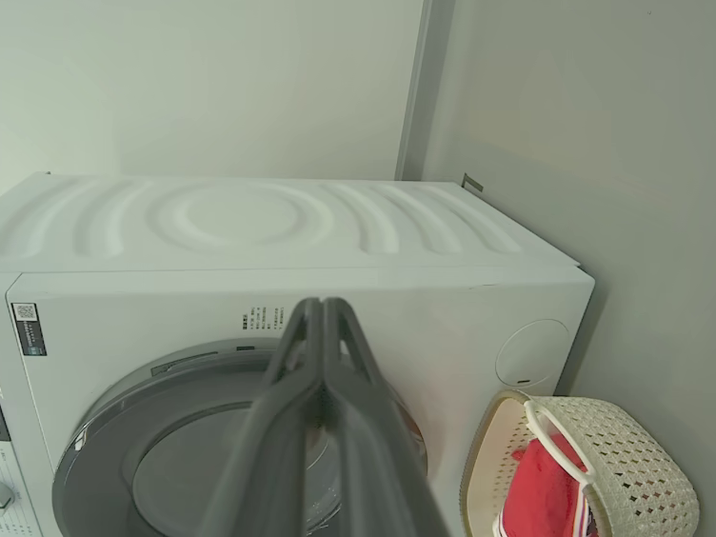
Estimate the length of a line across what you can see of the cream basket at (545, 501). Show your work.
Real size: about 28.2 cm
Edge pixels: (461, 501), (697, 501)
Size in pixels = 697 - 461 = 236 px
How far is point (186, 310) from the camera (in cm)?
51.3
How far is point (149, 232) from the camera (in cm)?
64.3
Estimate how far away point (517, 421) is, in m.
0.577
